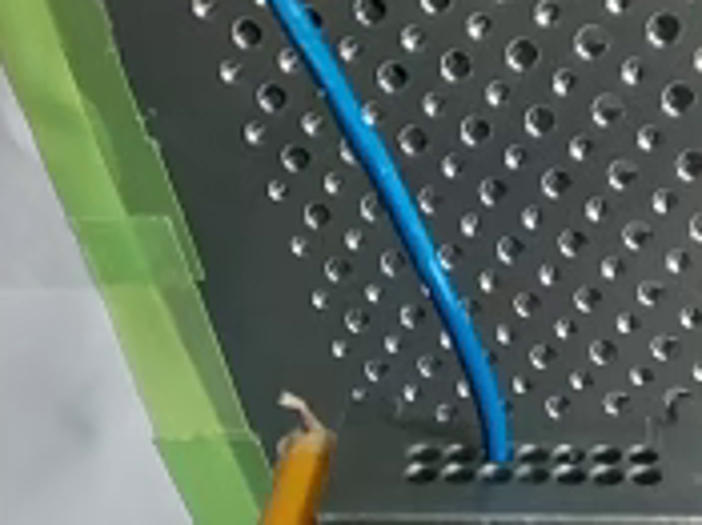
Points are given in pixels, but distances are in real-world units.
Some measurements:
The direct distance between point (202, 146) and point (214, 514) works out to 16.0 centimetres.
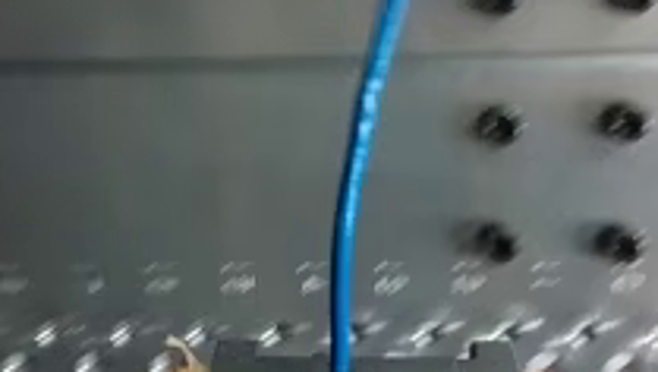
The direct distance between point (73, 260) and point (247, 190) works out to 4.9 centimetres.
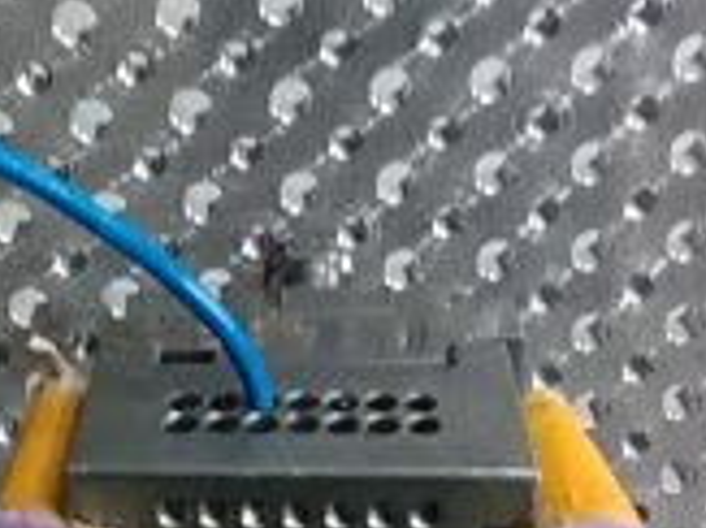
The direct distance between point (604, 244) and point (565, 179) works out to 1.8 centimetres.
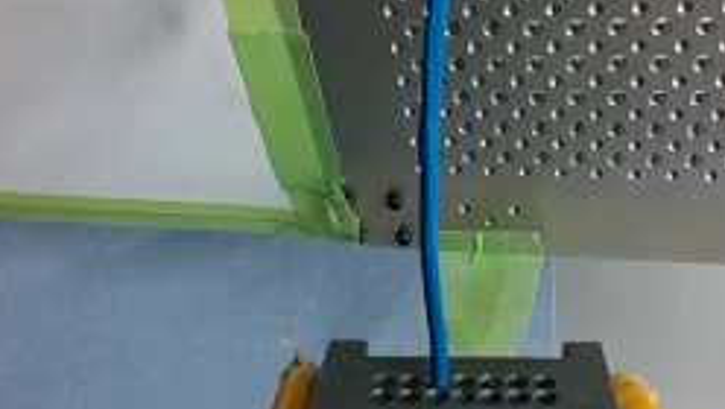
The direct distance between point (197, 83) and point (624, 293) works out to 34.4 centimetres.
